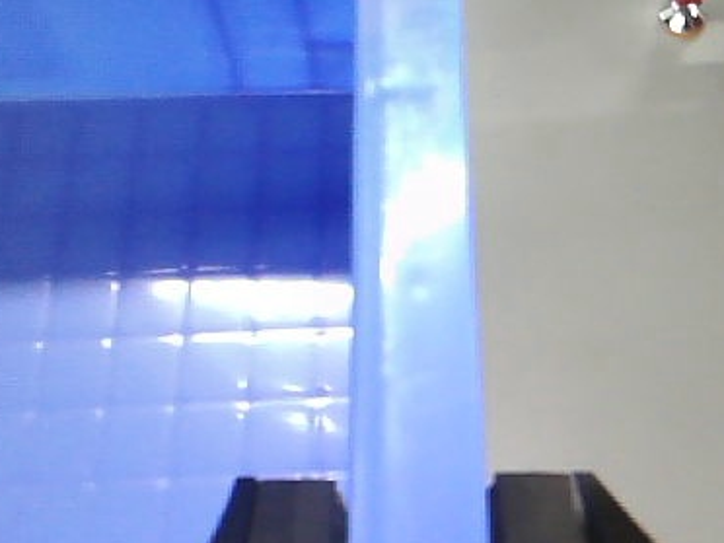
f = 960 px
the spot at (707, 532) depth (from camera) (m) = 1.21
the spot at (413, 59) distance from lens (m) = 0.14
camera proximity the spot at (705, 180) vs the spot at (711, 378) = spot at (711, 378)
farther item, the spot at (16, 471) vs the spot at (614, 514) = spot at (16, 471)
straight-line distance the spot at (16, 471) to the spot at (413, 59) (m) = 0.19
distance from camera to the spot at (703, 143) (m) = 1.57
